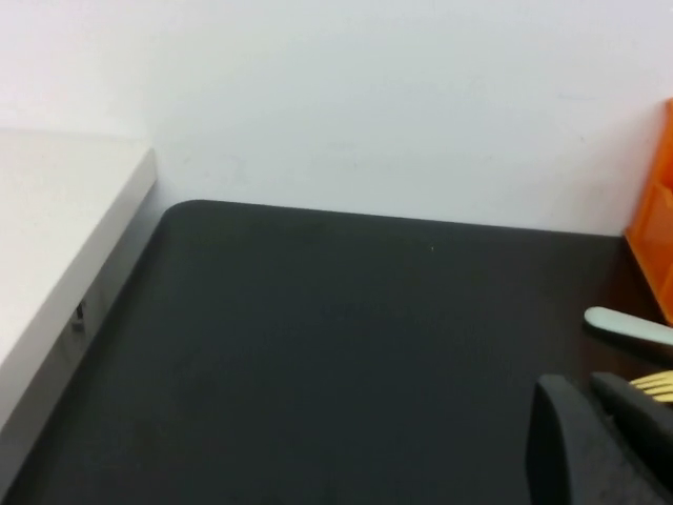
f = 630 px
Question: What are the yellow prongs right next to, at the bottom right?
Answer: the dark gripper fingers

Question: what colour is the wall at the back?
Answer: The back wall is white.

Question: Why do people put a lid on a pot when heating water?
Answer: A lid traps heat and steam, so the water boils faster.

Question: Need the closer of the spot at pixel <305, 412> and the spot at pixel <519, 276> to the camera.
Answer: The spot at pixel <305, 412>

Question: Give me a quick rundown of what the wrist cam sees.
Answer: A mostly empty dark work surface sits in front of a plain wall, with a raised white surface along the left. On the right there's an orange plastic item, a pale long-handled utensil or similar piece, and some yellow prongs. Dark gripper fingers show in the lower right corner.

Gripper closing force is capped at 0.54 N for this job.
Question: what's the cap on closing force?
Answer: 0.54 N

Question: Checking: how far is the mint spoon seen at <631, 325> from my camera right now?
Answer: ~44.5 cm

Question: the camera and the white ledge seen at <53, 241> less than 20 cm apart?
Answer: No

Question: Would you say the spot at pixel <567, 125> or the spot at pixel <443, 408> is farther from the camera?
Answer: The spot at pixel <567, 125>

